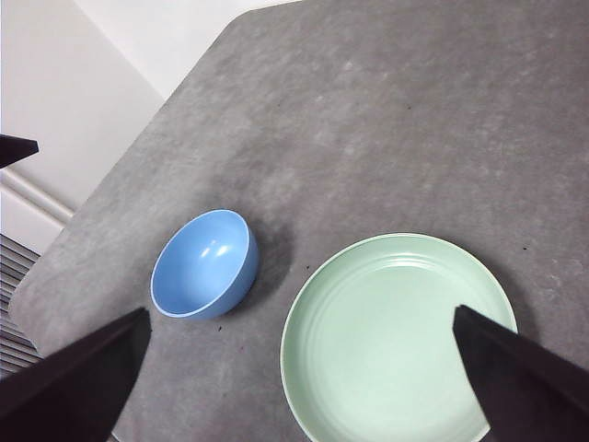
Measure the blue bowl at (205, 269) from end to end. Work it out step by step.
True size ≈ 13.1 cm
Edge pixels: (162, 312), (247, 227)
Size in pixels = √((247 - 162)² + (312 - 227)²) = 120 px
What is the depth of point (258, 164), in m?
0.609
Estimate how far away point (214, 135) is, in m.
0.714
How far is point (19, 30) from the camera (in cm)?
116.3
